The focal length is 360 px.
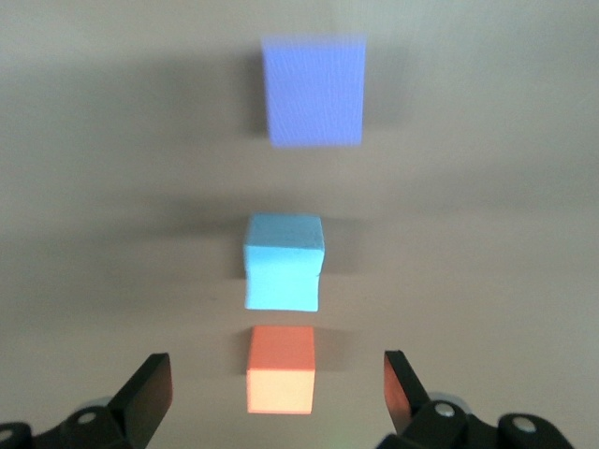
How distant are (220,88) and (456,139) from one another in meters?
0.197

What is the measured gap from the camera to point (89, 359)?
414 millimetres

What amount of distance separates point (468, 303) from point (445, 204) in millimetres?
123

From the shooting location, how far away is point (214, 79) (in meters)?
0.280

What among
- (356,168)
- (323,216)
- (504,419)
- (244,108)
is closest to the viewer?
(504,419)

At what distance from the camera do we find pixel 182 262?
1.166 ft

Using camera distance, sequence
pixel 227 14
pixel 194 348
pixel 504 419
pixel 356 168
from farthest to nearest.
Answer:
pixel 194 348 > pixel 356 168 > pixel 227 14 > pixel 504 419

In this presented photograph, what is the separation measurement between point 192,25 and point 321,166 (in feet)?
0.476

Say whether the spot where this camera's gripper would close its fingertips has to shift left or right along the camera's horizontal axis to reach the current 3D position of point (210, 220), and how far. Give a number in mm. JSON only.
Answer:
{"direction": "left", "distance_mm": 74}

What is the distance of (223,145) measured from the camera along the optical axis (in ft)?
0.994

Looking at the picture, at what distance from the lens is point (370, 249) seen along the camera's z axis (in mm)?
350

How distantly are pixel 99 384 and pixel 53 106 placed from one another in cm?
32.6

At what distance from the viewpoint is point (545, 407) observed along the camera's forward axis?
0.455 meters

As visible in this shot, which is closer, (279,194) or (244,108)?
(244,108)

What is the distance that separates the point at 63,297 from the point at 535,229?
47.7 cm

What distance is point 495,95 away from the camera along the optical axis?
28.7 cm

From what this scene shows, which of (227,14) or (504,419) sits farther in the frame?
(227,14)

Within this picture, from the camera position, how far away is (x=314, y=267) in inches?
11.13

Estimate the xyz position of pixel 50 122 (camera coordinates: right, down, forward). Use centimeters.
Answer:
(-20.6, -8.5, 29.3)

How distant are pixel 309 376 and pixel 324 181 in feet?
0.610

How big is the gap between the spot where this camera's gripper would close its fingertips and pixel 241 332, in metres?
0.246

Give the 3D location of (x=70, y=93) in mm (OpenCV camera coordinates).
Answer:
(-183, -105, 283)

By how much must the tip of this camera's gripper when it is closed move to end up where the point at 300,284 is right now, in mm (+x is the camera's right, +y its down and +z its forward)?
(10, -13, 126)

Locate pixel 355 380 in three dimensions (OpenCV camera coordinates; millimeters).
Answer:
(64, 185, 432)

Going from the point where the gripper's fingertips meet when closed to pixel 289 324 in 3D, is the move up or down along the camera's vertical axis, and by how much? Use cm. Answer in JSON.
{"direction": "down", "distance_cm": 4.7}

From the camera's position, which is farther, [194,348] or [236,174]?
[194,348]

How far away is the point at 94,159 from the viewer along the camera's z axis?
308 mm
